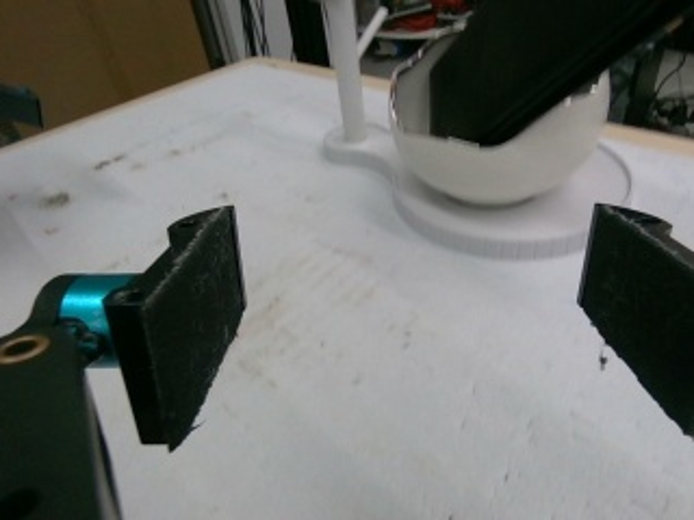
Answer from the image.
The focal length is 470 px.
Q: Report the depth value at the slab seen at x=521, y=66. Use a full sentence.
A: In this image, the depth of the slab seen at x=521, y=66 is roughly 22.2 cm.
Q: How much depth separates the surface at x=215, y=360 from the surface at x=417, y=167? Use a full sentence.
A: Along the optical axis, the surface at x=417, y=167 is offset behind the surface at x=215, y=360 by 19.8 cm.
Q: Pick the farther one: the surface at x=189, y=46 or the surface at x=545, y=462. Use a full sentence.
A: Of the pair the surface at x=189, y=46 and the surface at x=545, y=462, the one farther out is the surface at x=189, y=46.
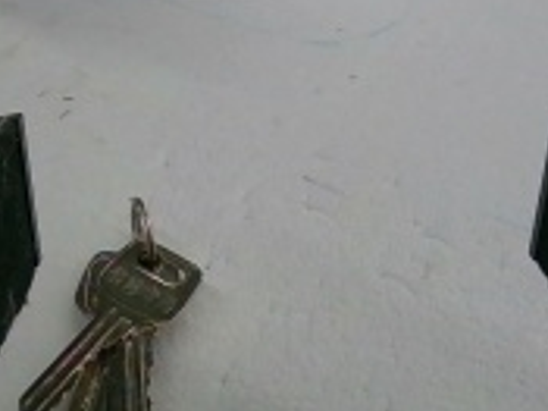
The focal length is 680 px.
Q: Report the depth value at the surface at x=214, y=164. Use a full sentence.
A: In this image, the depth of the surface at x=214, y=164 is roughly 20.5 cm.
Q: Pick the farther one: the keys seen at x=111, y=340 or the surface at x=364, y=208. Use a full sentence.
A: Of the pair the keys seen at x=111, y=340 and the surface at x=364, y=208, the one farther out is the surface at x=364, y=208.
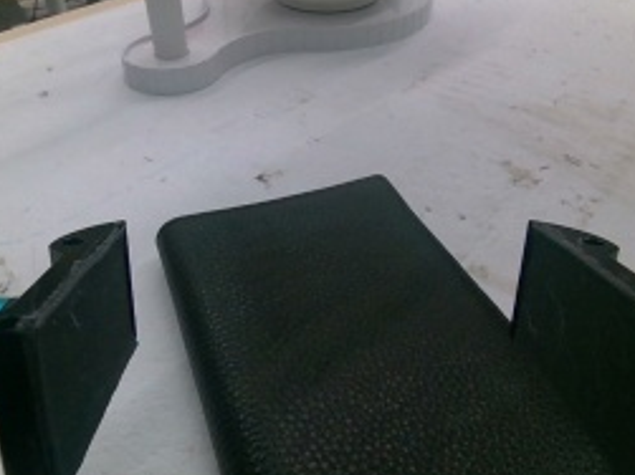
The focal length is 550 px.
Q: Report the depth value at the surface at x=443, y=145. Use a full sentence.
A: In this image, the depth of the surface at x=443, y=145 is roughly 27.9 cm.
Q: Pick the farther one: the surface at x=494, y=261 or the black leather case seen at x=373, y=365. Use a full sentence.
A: Of the pair the surface at x=494, y=261 and the black leather case seen at x=373, y=365, the one farther out is the surface at x=494, y=261.
